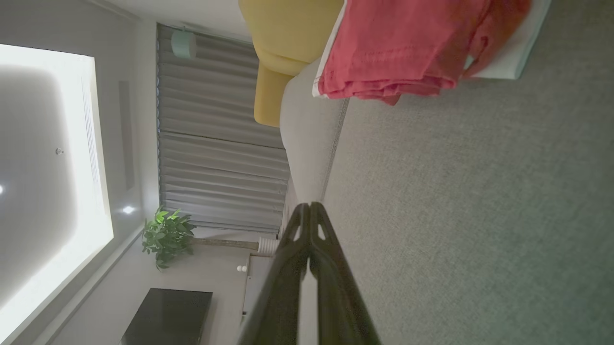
pixel 78,283 camera distance: 8.3 ft.
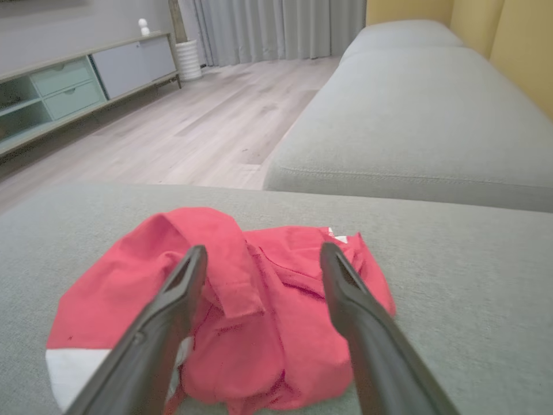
pixel 320,48 camera distance: 10.8 ft.
